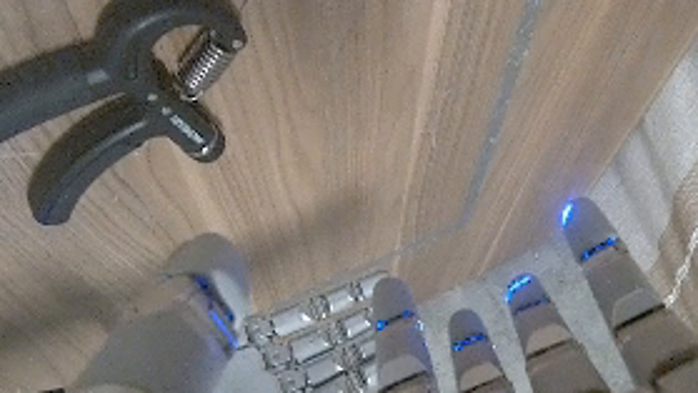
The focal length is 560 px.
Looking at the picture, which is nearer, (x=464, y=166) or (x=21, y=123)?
(x=21, y=123)

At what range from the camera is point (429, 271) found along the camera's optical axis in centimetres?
73.9

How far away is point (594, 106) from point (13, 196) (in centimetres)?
48.9

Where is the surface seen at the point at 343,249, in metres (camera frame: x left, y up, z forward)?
(0.001, -0.050, 0.580)

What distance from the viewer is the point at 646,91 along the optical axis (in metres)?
0.593

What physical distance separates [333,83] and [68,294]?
0.236 meters

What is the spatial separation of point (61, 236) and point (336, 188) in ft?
0.617

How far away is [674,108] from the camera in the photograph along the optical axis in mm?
608

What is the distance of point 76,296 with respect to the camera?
1.492 feet

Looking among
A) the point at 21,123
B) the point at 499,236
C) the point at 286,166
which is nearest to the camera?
the point at 21,123

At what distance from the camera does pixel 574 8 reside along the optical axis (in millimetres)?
425

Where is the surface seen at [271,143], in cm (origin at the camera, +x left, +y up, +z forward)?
(4.7, 3.0, 40.8)

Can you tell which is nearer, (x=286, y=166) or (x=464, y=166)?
(x=286, y=166)

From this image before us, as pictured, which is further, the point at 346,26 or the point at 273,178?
the point at 273,178

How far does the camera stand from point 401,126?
45.2cm

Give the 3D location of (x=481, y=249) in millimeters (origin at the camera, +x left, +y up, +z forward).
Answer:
(-186, -67, 766)

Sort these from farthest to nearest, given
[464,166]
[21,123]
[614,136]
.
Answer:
[614,136], [464,166], [21,123]

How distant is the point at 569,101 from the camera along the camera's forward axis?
537mm

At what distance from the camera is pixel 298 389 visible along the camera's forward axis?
39.6 centimetres

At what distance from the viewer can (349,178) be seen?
18.99 inches

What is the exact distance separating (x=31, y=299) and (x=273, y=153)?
0.187m

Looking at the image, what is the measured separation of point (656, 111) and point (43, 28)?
23.55 inches

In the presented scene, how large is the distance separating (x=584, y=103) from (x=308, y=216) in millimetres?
295
